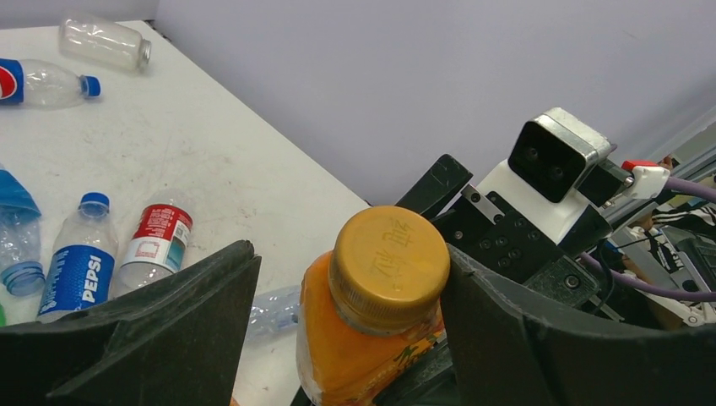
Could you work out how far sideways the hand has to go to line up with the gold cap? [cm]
It's 1.7cm to the right.
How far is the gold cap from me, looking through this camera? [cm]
11.8cm from the camera.
